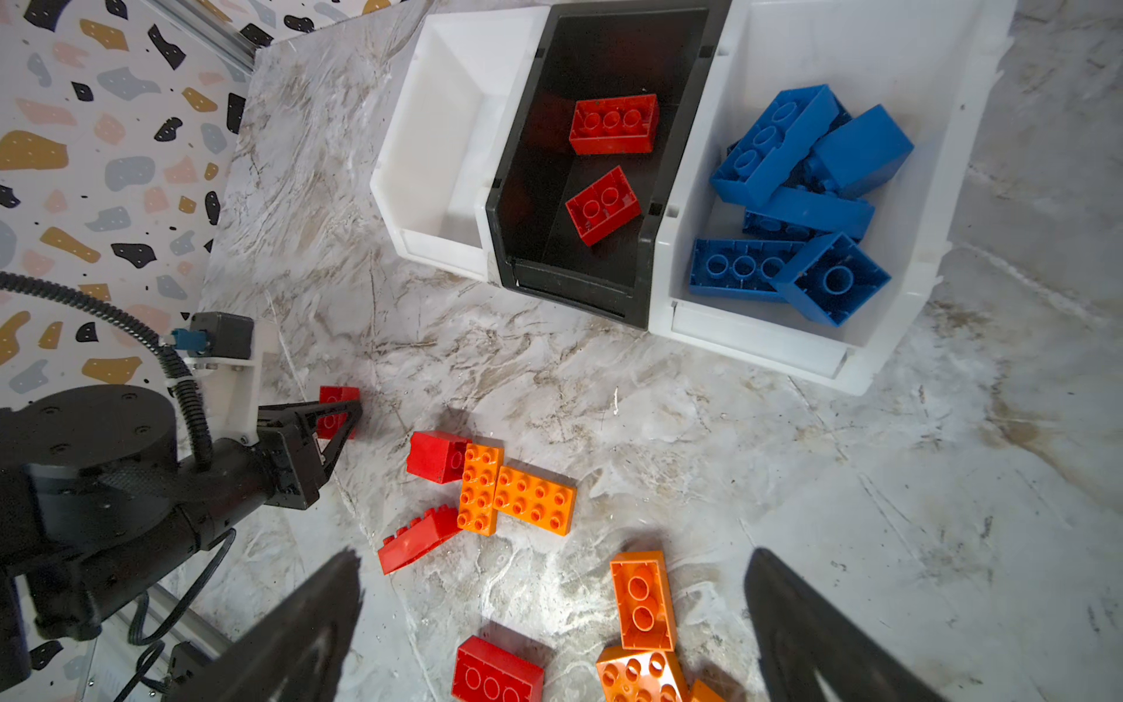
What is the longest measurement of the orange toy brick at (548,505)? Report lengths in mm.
63 mm
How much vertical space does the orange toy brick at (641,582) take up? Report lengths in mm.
23 mm
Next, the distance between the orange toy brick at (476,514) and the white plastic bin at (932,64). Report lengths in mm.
386 mm
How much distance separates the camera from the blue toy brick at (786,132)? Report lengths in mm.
216 mm
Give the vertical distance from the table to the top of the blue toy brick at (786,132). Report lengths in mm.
61 mm
